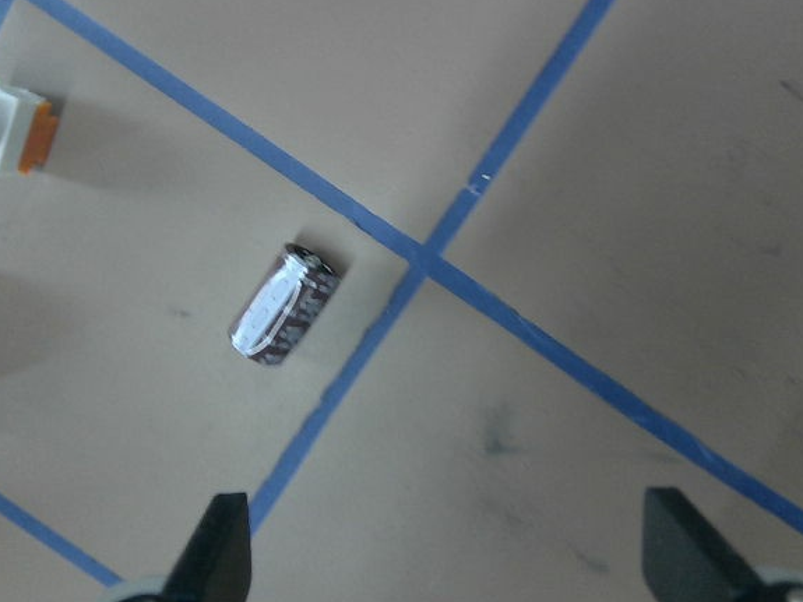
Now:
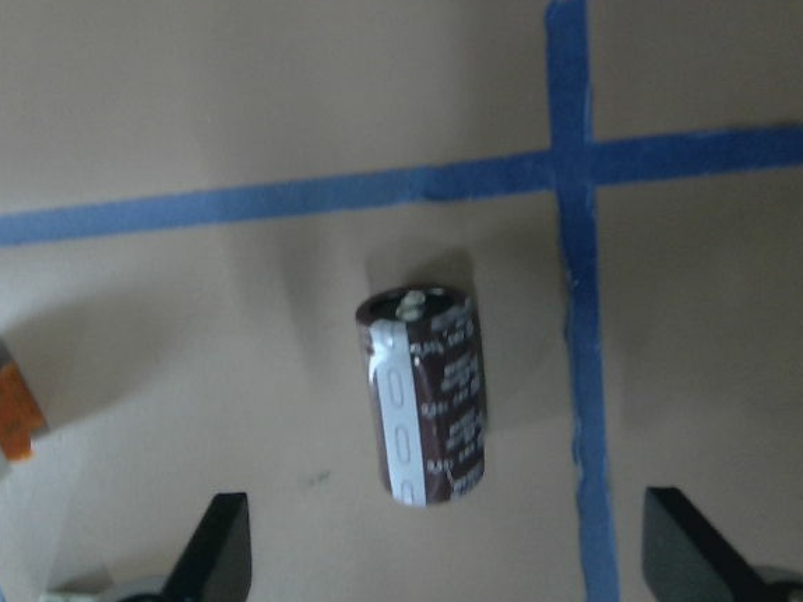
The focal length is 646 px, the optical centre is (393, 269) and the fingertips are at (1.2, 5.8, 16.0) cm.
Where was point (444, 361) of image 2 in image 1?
[311, 294]
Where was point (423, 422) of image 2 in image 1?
[280, 314]
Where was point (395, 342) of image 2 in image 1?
[298, 269]
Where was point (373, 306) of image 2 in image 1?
[295, 247]
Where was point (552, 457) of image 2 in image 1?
[312, 386]
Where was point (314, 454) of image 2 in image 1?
[189, 299]
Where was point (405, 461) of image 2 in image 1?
[253, 326]
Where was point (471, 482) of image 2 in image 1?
[273, 361]
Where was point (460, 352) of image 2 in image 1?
[319, 297]
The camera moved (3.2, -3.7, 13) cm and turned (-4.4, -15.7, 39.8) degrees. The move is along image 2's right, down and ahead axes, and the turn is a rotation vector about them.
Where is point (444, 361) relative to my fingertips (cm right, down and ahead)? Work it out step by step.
Match in image 1: (311, 294)
Lens distortion: small
Corrected for the turn = (311, 294) rotated by (4.4, 15.7, -39.8) degrees = (494, 235)
Shift in y = 235 - 361 = -126 px
Pixels from centre = 235 - 269 = -34 px
Depth = (focal length * move down - pixels from centre * move ahead) / shift = (646 * (-3.7) - (-34) * 13) / (-126) = (-2390.2 - (-442)) / (-126) = -1948.2 / (-126) = 15.5 cm
Right of the camera = (x - centre x) * depth / focal length = (444 - 393) * 15.5 / 646 = 1.2 cm
Down from the camera = (y - centre y) * depth / focal length = (361 - 269) * 15.5 / 646 = 2.2 cm
Offset = (right, down, depth) - fingertips = (1.2, 2.2, 15.5) - (1.2, 5.8, 16.0) = (0.0, -3.6, -0.5) cm
If I closed now, would that point be between the fingertips? no
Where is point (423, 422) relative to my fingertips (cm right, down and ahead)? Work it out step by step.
Match in image 1: (280, 314)
Lens distortion: small
Corrected for the turn = (280, 314) rotated by (4.4, 15.7, -39.8) degrees = (483, 270)
Shift in y = 270 - 422 = -152 px
Pixels from centre = 270 - 269 = 1 px
Depth = (focal length * move down - pixels from centre * move ahead) / shift = (646 * (-3.7) - 1 * 13) / (-152) = (-2390.2 - 13) / (-152) = -2403.2 / (-152) = 15.8 cm
Right of the camera = (x - centre x) * depth / focal length = (423 - 393) * 15.8 / 646 = 0.7 cm
Down from the camera = (y - centre y) * depth / focal length = (422 - 269) * 15.8 / 646 = 3.7 cm
Offset = (right, down, depth) - fingertips = (0.7, 3.7, 15.8) - (1.2, 5.8, 16.0) = (-0.5, -2.1, -0.2) cm
If I closed now, would that point be between the fingertips? no
